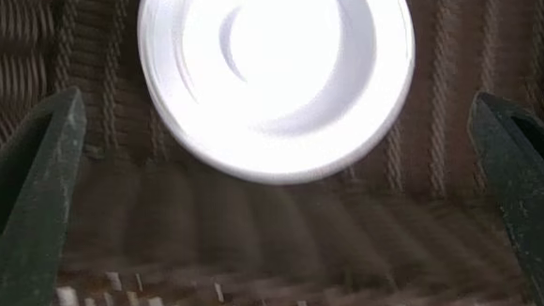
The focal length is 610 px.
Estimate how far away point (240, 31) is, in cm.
25.5
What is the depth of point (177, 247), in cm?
19.1
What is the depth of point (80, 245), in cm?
18.3
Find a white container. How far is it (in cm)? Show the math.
Location: (276, 43)
Edge pixels: (139, 43), (414, 43)
Size in the image = 414 − 139 = 275 px
Real size ≈ 11.5 cm
Distance from the camera = focal length × real size / size in the image = 610 × 11.5 / 275 = 25.5 cm
